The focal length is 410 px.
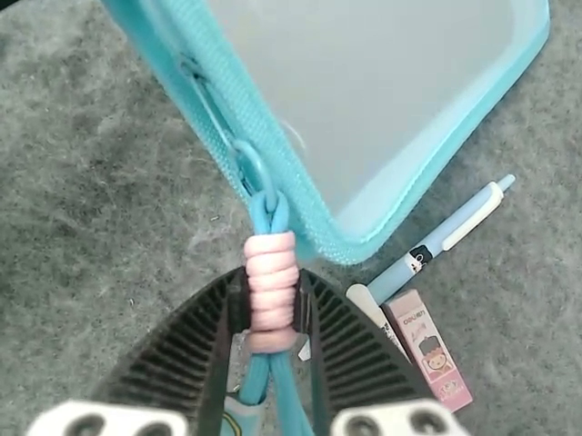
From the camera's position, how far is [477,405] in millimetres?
207

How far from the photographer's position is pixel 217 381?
0.092 m

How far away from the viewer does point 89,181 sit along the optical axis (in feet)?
0.619

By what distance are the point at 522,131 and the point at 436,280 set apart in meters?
0.099

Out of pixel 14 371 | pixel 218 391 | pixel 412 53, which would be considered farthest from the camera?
pixel 412 53

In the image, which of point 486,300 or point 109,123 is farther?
point 486,300

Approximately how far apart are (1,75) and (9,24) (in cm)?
2.6

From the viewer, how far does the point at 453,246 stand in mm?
215

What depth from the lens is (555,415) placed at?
0.214 m

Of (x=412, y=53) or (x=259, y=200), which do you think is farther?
(x=412, y=53)

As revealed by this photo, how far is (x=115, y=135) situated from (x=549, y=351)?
245mm

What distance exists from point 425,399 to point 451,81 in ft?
0.584

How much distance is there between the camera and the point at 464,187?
21.9 cm

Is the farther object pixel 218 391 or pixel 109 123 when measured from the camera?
pixel 109 123

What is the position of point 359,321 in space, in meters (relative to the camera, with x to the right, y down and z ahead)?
(0.015, 0.026, 0.103)

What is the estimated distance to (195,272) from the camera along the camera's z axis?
7.54 inches

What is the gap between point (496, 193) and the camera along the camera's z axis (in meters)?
0.212

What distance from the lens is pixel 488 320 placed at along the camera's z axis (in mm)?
214

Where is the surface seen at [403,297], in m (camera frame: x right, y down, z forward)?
(0.049, 0.037, 0.193)

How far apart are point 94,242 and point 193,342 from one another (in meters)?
0.116

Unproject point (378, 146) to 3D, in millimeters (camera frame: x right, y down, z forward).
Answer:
(36, -33, 189)

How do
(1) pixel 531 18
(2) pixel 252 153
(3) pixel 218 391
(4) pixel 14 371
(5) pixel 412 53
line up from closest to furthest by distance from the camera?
(3) pixel 218 391 → (2) pixel 252 153 → (4) pixel 14 371 → (5) pixel 412 53 → (1) pixel 531 18

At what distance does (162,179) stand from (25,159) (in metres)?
0.060
